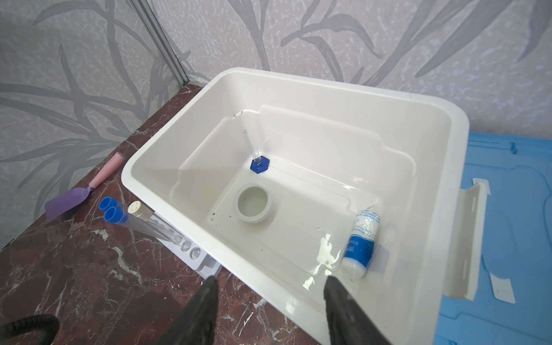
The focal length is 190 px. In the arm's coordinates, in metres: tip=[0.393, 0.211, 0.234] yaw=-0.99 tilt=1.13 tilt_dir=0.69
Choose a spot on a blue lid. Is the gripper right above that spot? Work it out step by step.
Blue lid: pixel (116, 216)
Where the gripper would land: (283, 299)
Gap right in the picture ≈ -0.187 m
Gap up in the picture ≈ 0.081 m
Picture right, in the arm's axes = (cos(yaw), sin(yaw)) = (cos(-0.99), sin(-0.99)) = (0.549, -0.836)
Picture up, in the arm's axes = (-sin(yaw), cos(yaw)) = (0.836, 0.549)
Move = gap right × picture right + gap up × picture up = -0.187 × (0.549, -0.836) + 0.081 × (0.836, 0.549) = (-0.035, 0.201) m
Target = tip + move = (0.393, 0.211) + (-0.035, 0.201) = (0.358, 0.412) m
Distance to move = √((-0.035)² + 0.201²) = 0.204 m
Lined up (within 0.02 m)? 0.204 ≥ 0.02, so no
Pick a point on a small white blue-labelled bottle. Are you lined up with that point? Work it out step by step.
Small white blue-labelled bottle: pixel (359, 249)
Where the gripper would land: (283, 299)
Gap right in the picture ≈ 0.088 m
Gap up in the picture ≈ 0.067 m
Picture right, in the arm's axes = (cos(yaw), sin(yaw)) = (cos(-0.99), sin(-0.99)) = (0.549, -0.836)
Picture up, in the arm's axes = (-sin(yaw), cos(yaw)) = (0.836, 0.549)
Move = gap right × picture right + gap up × picture up = 0.088 × (0.549, -0.836) + 0.067 × (0.836, 0.549) = (0.104, -0.037) m
Target = tip + move = (0.393, 0.211) + (0.104, -0.037) = (0.497, 0.174) m
Distance to move = √(0.104² + (-0.037)²) = 0.110 m
Lined up (within 0.02 m)? 0.110 ≥ 0.02, so no
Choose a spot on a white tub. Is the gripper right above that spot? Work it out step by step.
White tub: pixel (355, 144)
Where the gripper would land: (283, 299)
Gap right in the picture ≈ 0.106 m
Gap up in the picture ≈ 0.187 m
Picture right, in the arm's axes = (cos(yaw), sin(yaw)) = (cos(-0.99), sin(-0.99)) = (0.549, -0.836)
Picture up, in the arm's axes = (-sin(yaw), cos(yaw)) = (0.836, 0.549)
Move = gap right × picture right + gap up × picture up = 0.106 × (0.549, -0.836) + 0.187 × (0.836, 0.549) = (0.215, 0.014) m
Target = tip + move = (0.393, 0.211) + (0.215, 0.014) = (0.608, 0.225) m
Distance to move = √(0.215² + 0.014²) = 0.215 m
Lined up (within 0.02 m)? 0.215 ≥ 0.02, so no
